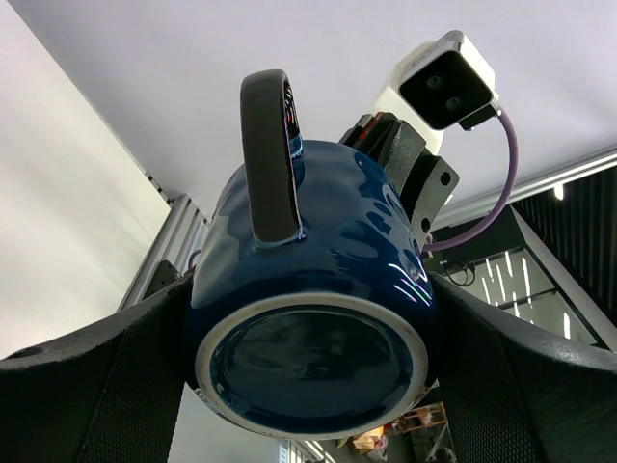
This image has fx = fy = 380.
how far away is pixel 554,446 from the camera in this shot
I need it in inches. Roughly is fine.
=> It's roughly 3 in from the lens.
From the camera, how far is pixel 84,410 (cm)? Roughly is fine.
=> I'd say 7 cm.
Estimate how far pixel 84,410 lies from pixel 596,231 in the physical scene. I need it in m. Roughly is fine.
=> I'd say 4.04 m.
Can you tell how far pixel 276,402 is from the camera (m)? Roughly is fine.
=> Approximately 0.12 m.
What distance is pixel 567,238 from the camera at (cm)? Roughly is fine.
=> That's 376 cm.
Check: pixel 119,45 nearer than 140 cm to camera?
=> yes
